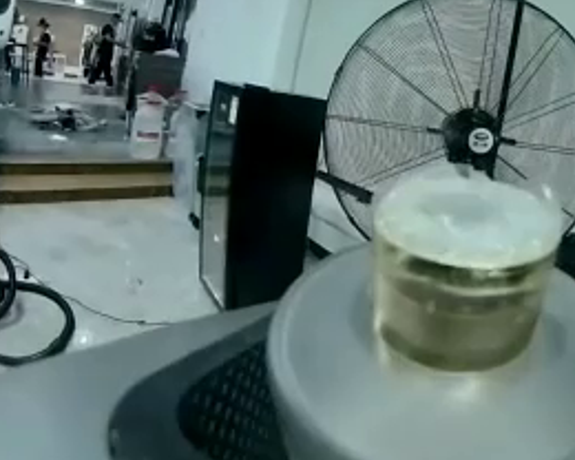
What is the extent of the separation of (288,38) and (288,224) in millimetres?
1649

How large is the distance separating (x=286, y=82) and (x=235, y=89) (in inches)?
55.40

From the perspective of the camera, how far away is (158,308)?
5.852 feet

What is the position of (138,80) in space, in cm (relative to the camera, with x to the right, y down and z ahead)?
(-162.8, -140.2, 339.8)

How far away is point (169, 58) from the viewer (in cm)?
352.3

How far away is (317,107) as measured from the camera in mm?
1446

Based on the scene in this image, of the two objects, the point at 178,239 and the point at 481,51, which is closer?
the point at 481,51

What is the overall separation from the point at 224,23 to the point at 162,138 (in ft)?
4.404

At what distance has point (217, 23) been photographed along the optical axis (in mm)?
3453

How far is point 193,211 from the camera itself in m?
2.759

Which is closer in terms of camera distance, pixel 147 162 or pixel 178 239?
pixel 178 239

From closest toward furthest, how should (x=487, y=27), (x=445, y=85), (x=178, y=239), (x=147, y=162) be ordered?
(x=487, y=27), (x=445, y=85), (x=178, y=239), (x=147, y=162)

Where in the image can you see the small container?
[452, 317]

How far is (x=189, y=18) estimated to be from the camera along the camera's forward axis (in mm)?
5562

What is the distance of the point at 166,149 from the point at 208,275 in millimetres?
2040

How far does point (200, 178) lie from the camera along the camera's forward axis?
2.442 m

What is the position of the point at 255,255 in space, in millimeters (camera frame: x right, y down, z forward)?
(-143, 114, 1629)

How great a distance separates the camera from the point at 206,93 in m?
3.728
